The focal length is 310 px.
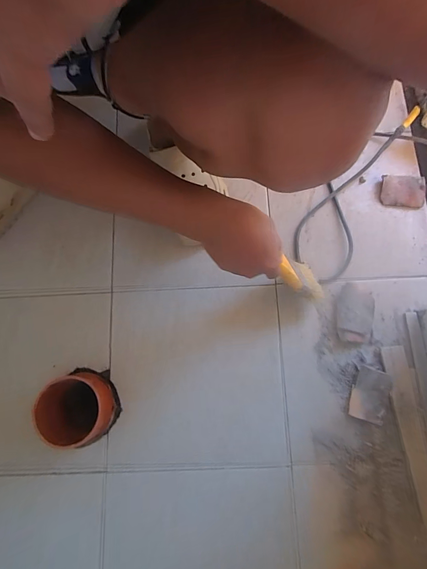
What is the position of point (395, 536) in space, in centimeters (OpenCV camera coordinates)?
(26.3, 36.4, 45.1)

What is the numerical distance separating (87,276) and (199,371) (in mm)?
269

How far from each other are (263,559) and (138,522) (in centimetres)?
19.1

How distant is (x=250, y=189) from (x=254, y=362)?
322 millimetres

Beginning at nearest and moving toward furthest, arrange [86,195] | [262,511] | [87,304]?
1. [86,195]
2. [262,511]
3. [87,304]

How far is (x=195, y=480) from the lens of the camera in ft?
1.58

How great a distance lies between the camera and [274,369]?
53.0 centimetres

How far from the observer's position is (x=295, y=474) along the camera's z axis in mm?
487

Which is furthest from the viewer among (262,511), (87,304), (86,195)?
(87,304)

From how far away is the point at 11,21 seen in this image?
10.3 cm

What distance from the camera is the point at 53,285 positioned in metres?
0.57

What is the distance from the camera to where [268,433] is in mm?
502

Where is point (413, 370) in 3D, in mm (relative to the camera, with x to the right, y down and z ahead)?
(323, 140, 505)

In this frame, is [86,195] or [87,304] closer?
[86,195]

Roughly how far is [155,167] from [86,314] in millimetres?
339

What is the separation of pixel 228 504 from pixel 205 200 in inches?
17.67

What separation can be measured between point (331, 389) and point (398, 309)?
0.611 ft

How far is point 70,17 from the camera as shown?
10.1 cm

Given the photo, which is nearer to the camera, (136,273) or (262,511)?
(262,511)

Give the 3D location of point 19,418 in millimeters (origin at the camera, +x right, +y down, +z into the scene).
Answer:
(-313, 216, 504)

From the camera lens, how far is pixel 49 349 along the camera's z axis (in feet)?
1.79

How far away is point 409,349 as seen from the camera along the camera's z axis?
1.715 ft

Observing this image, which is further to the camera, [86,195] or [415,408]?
[415,408]
